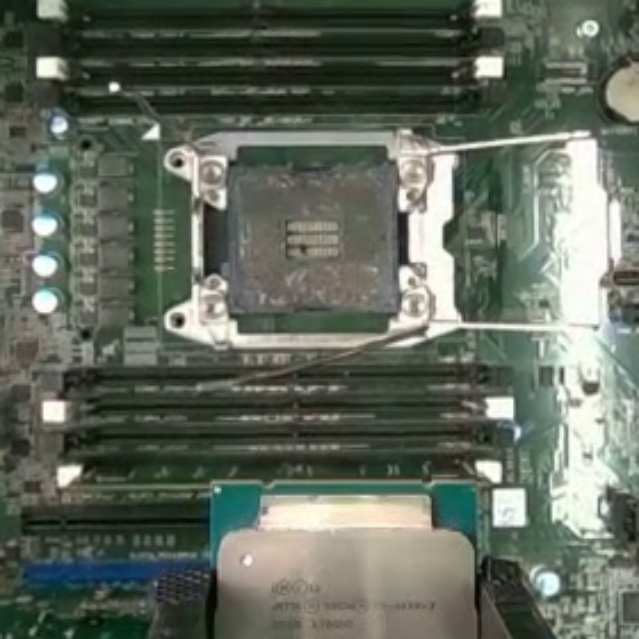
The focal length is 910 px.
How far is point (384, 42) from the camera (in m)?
0.32
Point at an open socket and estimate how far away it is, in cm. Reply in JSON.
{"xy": [311, 243], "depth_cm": 31.6}
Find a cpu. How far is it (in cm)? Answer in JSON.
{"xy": [341, 637], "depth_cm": 14.9}
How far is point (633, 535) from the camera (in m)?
0.32
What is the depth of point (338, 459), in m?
0.31
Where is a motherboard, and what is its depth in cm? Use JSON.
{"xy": [603, 457], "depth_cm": 31.9}
